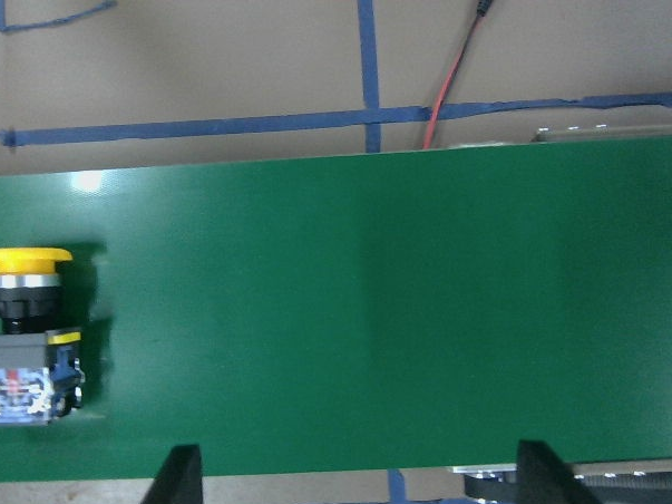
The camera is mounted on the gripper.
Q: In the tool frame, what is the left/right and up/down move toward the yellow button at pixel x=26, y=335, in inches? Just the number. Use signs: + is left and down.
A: +5.6, -0.8
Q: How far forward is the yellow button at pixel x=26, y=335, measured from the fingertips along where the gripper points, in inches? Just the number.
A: 2.9
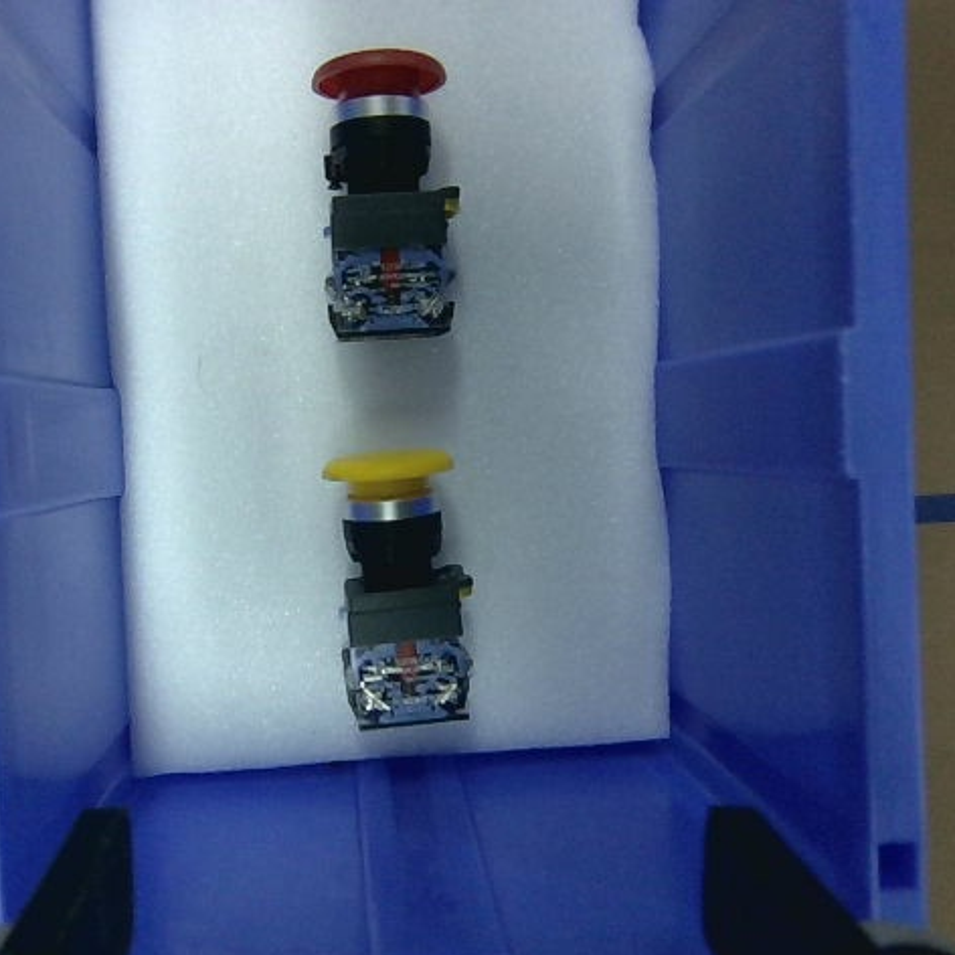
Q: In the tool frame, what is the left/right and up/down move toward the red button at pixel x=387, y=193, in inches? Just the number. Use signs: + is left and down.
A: +0.2, -5.0
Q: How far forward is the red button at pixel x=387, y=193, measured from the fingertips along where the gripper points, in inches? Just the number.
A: 4.6
